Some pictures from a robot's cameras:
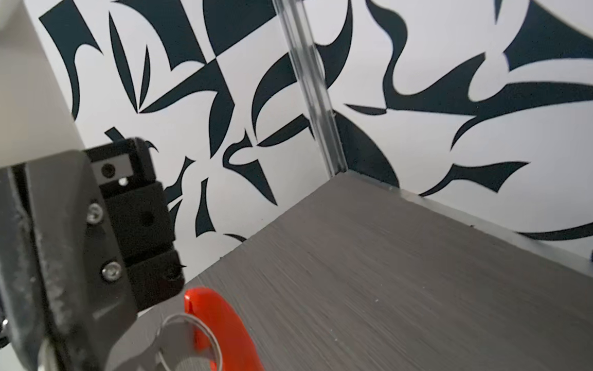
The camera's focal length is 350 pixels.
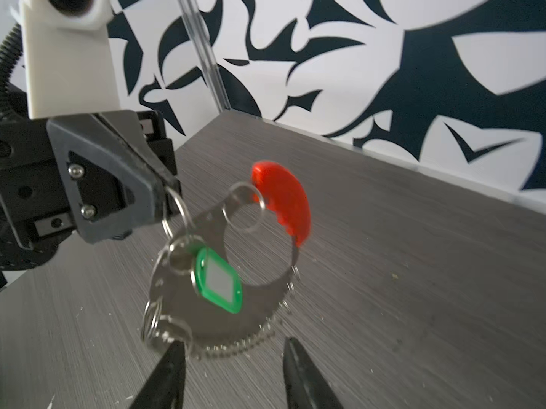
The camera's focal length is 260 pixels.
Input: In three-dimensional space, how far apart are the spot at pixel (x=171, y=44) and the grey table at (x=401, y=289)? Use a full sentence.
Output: The spot at pixel (x=171, y=44) and the grey table at (x=401, y=289) are 660 millimetres apart.
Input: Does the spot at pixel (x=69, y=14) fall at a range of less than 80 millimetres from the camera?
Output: no
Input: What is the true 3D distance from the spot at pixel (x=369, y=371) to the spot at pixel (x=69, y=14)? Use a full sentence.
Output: Measured point to point, the spot at pixel (x=369, y=371) and the spot at pixel (x=69, y=14) are 361 millimetres apart.
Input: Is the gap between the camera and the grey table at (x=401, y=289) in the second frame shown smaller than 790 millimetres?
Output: yes
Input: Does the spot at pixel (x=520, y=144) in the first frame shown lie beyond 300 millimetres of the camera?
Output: yes
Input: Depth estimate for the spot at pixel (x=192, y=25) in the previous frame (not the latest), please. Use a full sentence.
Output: Measured from the camera, the spot at pixel (x=192, y=25) in the previous frame (not the latest) is 571 millimetres away.
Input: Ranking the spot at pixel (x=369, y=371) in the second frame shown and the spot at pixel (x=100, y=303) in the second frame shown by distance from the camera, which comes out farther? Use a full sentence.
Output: Seen from the camera, of the spot at pixel (x=369, y=371) in the second frame shown and the spot at pixel (x=100, y=303) in the second frame shown the further one is the spot at pixel (x=100, y=303) in the second frame shown.
